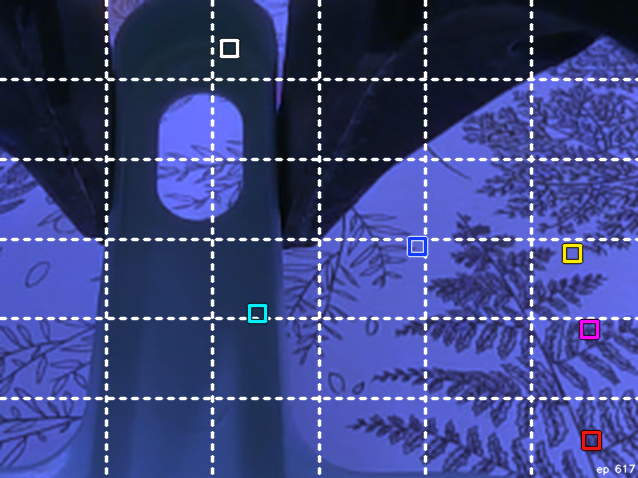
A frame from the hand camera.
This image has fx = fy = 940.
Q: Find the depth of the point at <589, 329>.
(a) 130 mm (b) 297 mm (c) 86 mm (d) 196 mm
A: d
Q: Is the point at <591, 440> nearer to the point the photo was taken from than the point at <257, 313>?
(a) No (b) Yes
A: a
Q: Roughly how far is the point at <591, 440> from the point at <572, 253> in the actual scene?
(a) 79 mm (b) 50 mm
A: b
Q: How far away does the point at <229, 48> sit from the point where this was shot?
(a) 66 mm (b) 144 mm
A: b
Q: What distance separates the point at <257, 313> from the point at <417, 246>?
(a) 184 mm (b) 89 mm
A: b
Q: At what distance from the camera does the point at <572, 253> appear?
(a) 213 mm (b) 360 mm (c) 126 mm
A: a
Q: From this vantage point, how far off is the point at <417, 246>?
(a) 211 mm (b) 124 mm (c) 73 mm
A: a
